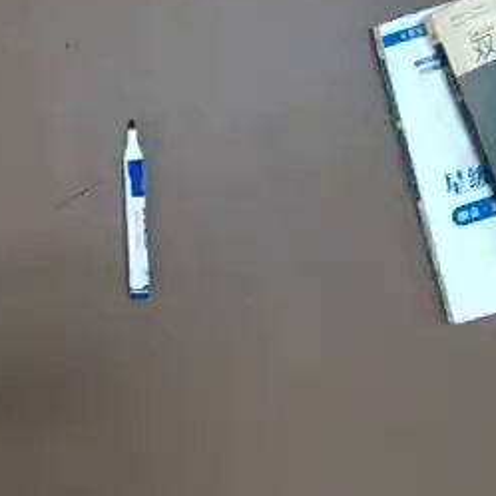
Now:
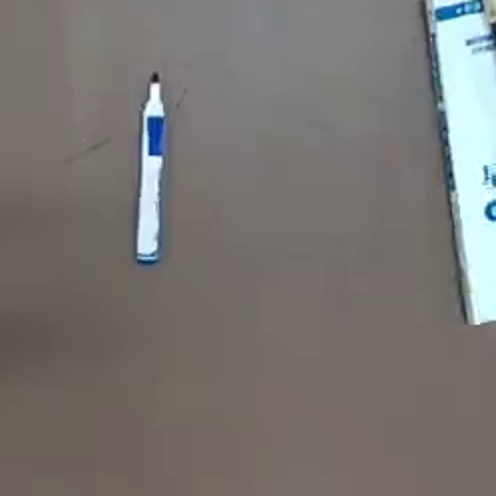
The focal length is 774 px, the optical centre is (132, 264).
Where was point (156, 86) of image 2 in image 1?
[133, 132]
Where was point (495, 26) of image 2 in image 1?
[438, 47]
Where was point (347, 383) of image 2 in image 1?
[342, 392]
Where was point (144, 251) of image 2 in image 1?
[136, 287]
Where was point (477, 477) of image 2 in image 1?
[477, 471]
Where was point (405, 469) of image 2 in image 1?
[407, 470]
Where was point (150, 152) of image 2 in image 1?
[133, 193]
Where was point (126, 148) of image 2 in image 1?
[110, 192]
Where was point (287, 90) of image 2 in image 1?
[255, 124]
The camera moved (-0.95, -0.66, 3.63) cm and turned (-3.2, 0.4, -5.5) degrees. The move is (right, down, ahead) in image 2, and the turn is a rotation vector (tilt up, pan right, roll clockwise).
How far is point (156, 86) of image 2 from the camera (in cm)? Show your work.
In image 1: (133, 132)
Lens distortion: small
Without the rotation = (133, 132) rotated by (3.2, -0.4, 5.5) degrees = (142, 88)
Shift in x = 142 - 156 = -14 px
Pixels from centre = 142 - 132 = 10 px
Depth = (focal length * move right - pixels from centre * move ahead) / shift = (774 * (-0.95) - 10 * 3.63) / (-14) = (-735.3 - 36.3) / (-14) = -771.6 / (-14) = 55.1 cm
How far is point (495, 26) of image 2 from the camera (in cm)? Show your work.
In image 1: (438, 47)
Lens distortion: small
Without the rotation = (438, 47) rotated by (3.2, -0.4, 5.5) degrees = (458, 31)
Shift in x = 458 - 495 = -37 px
Pixels from centre = 458 - 132 = 326 px
Depth = (focal length * move right - pixels from centre * move ahead) / shift = (774 * (-0.95) - 326 * 3.63) / (-37) = (-735.3 - 1183.38) / (-37) = -1918.68 / (-37) = 51.9 cm
